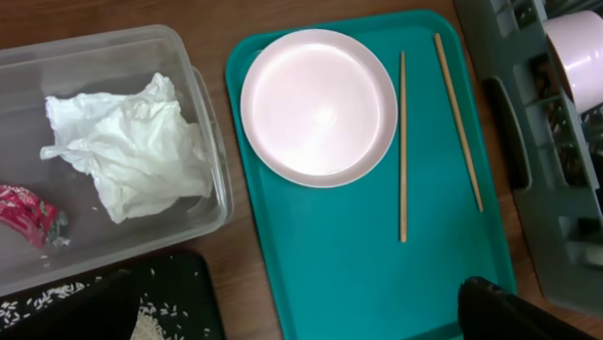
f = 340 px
In the comparison between pixel 152,110 and pixel 343,308, the closer to the camera is pixel 152,110.
Of pixel 131,257 and pixel 430,17, the camera is farther from pixel 430,17.
Pixel 145,336 lies at roughly 14.2 inches from the camera.
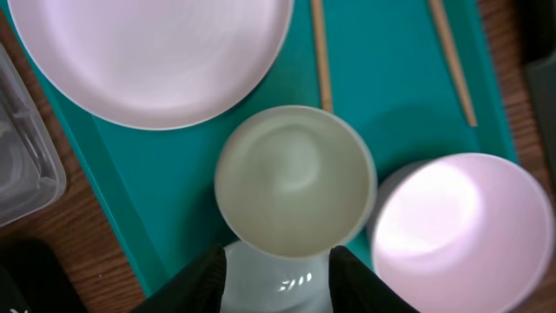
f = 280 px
In the comparison between pixel 60,233 and pixel 287,192, the closer to the camera is pixel 287,192.
Pixel 321,287 lies at roughly 9.0 inches from the camera.
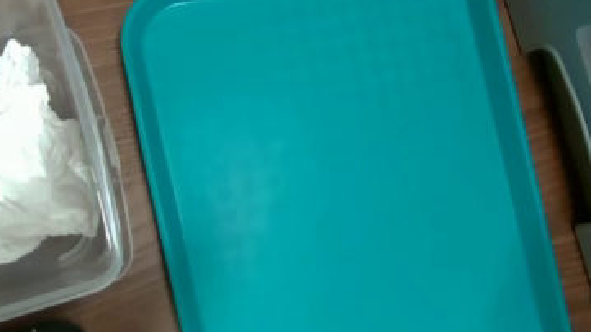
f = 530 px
Pixel 133,139 lies at roughly 15.2 inches from the camera.
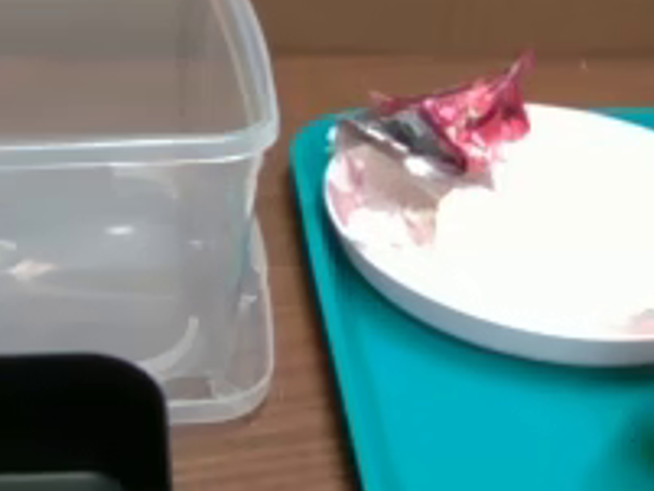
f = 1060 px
Pixel 43,11 lies at roughly 17.4 inches from the camera.
